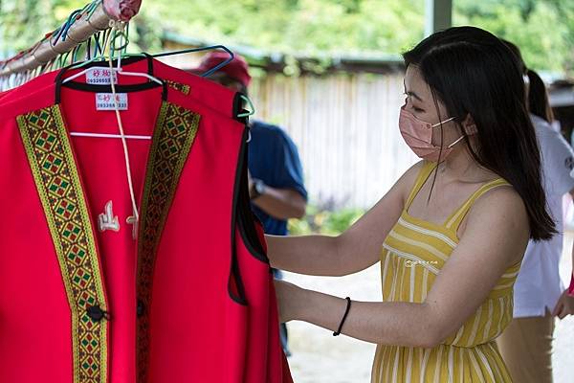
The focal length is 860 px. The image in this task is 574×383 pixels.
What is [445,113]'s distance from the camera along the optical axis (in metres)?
1.82

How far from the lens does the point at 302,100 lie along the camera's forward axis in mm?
9484

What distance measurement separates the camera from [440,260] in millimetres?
1848

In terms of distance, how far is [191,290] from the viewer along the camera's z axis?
165 centimetres

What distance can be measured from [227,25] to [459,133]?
10855 millimetres

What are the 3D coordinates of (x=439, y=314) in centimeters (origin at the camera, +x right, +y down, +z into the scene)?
(30, 24, 168)

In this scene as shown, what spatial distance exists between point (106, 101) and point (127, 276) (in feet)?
1.08

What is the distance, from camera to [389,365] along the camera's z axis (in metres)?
1.96

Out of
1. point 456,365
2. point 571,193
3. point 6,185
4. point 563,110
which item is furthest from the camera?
point 563,110

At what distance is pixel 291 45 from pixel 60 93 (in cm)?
1122

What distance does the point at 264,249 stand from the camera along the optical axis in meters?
1.64

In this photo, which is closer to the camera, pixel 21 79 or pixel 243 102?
pixel 243 102

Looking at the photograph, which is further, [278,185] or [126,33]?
[278,185]

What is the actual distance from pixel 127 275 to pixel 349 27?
11.5 m

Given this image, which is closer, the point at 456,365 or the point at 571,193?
the point at 456,365

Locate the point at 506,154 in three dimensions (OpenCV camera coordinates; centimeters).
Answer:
(47, -8, 184)

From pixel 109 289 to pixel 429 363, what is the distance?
29.6 inches

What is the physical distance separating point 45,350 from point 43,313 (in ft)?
0.23

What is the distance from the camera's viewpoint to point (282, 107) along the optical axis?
30.9 ft

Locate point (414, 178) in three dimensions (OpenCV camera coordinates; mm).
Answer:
(309, -31, 2076)

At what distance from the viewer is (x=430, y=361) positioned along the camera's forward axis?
1903 millimetres

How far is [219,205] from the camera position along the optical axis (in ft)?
5.33

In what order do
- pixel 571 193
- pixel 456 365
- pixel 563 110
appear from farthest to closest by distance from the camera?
pixel 563 110 → pixel 571 193 → pixel 456 365
